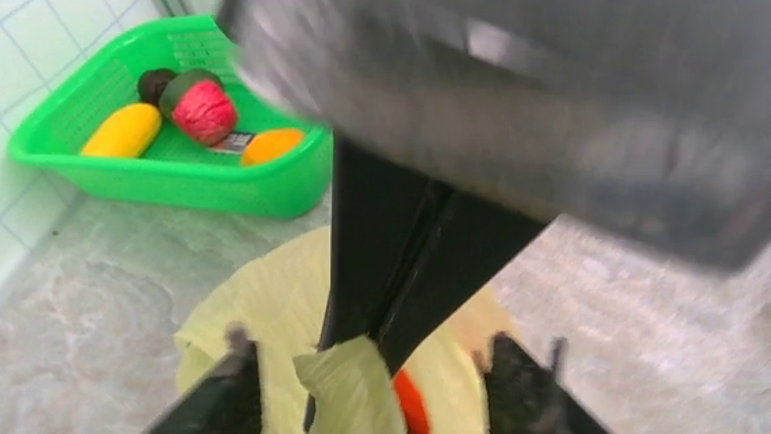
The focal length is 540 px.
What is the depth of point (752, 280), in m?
0.372
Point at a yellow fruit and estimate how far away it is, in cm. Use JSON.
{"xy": [128, 131], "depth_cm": 62.5}
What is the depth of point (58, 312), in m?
0.511
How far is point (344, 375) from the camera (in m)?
0.114
